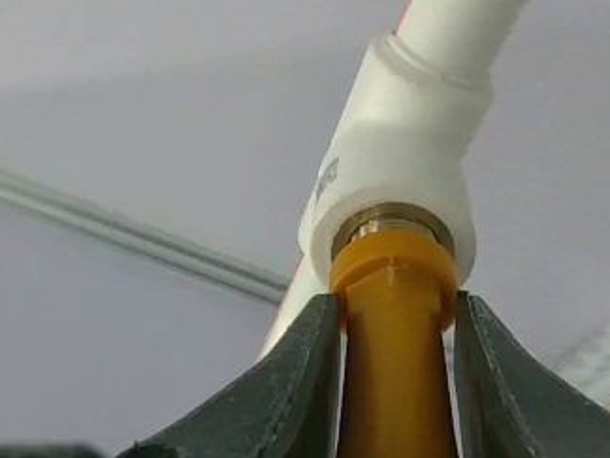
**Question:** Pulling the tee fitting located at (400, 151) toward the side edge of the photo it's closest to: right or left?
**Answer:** right

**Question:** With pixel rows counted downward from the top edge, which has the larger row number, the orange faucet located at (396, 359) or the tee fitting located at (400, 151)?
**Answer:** the orange faucet

